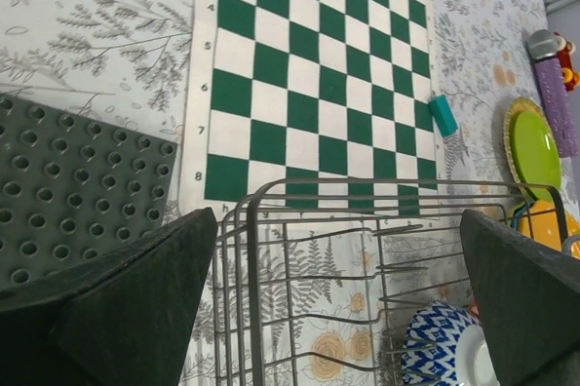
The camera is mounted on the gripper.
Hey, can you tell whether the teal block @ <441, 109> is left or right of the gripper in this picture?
right
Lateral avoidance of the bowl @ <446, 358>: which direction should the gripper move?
left
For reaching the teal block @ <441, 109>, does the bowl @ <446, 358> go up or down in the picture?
up
